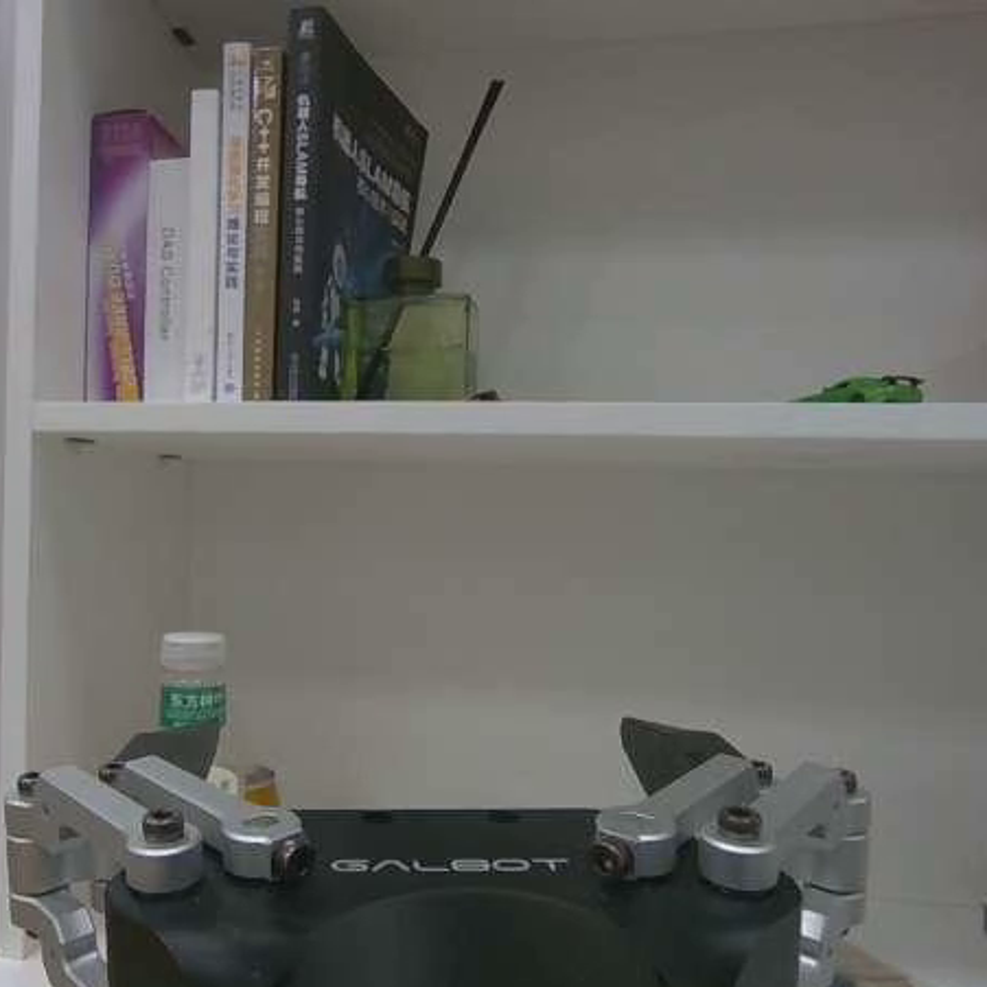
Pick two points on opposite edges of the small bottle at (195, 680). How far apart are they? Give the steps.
Actual size: about 3.7 cm
Endpoints: (163, 680), (224, 680)
Apparent size = 224 - 163 = 61 px
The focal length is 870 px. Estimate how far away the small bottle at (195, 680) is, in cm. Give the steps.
Distance = focal length * actual size / apparent size = 870 * 3.7 / 61 = 52.8 cm
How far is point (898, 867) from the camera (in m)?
0.649
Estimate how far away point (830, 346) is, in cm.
65.5
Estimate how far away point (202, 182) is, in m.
0.555
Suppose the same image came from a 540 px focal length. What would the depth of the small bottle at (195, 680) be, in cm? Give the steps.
Distance = focal length * actual size / apparent size = 540 * 3.7 / 61 = 32.8 cm
